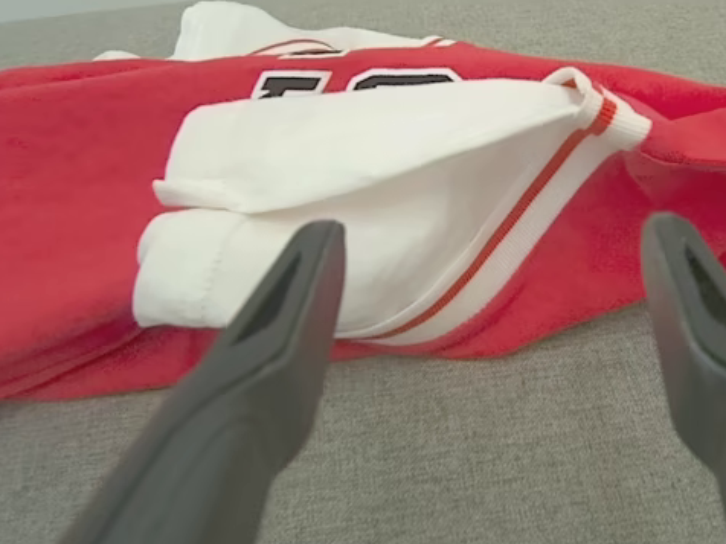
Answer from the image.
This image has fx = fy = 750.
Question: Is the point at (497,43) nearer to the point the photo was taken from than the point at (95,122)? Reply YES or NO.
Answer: NO

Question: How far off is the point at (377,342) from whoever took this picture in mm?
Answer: ~214 millimetres

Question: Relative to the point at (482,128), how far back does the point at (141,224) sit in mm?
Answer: ~51 millimetres

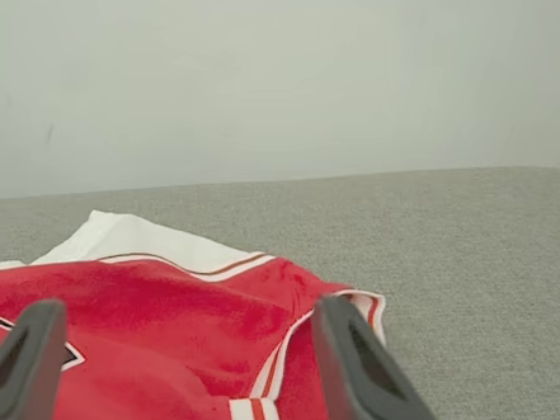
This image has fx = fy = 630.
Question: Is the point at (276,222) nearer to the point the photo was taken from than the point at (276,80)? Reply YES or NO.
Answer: YES

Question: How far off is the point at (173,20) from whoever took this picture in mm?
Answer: ~591 millimetres

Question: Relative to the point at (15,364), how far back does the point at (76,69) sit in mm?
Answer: ~507 millimetres

